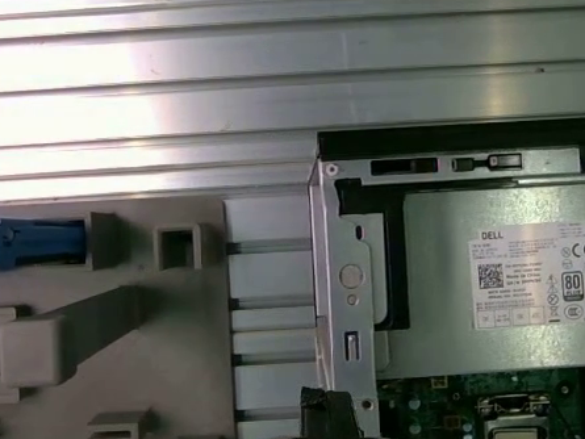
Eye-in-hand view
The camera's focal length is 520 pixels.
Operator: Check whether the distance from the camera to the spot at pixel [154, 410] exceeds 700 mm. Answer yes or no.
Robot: no
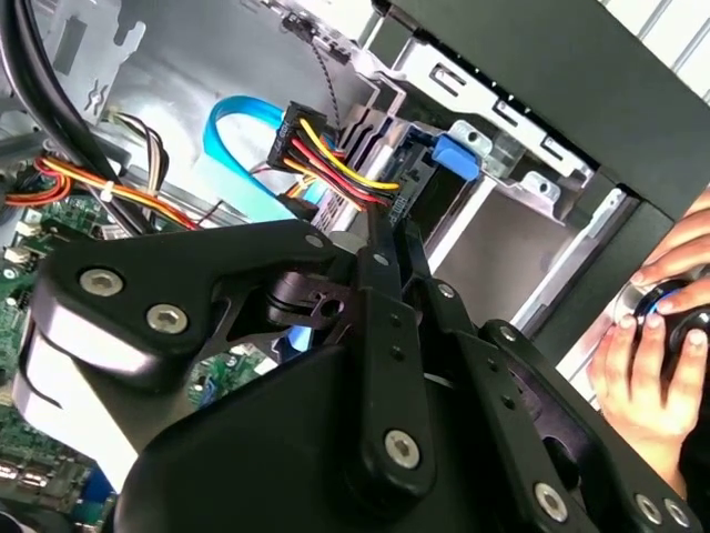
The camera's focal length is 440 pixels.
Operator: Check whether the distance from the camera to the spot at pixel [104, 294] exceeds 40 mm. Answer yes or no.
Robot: yes
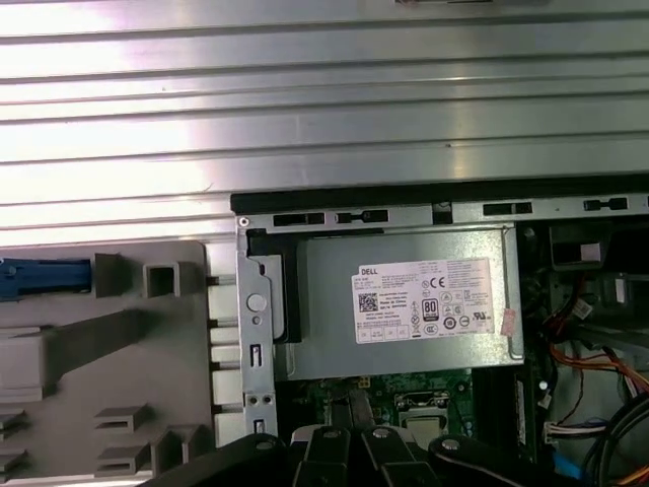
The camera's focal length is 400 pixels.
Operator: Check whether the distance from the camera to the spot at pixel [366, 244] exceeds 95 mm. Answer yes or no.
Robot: yes
